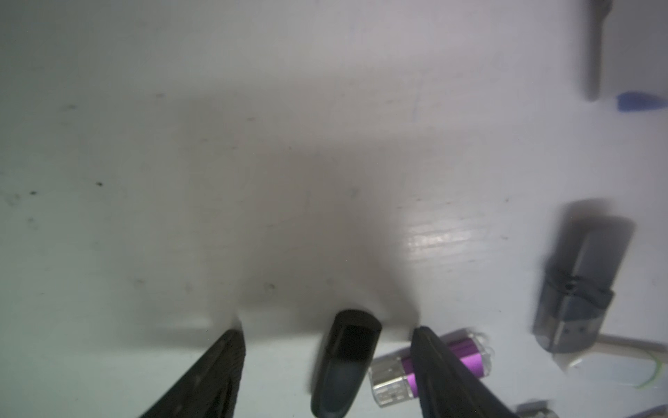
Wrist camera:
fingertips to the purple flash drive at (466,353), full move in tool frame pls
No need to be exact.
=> I'd say 5 centimetres to the right, 0 centimetres down and 0 centimetres back.
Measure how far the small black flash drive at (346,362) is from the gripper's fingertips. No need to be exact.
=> roughly 1 centimetre
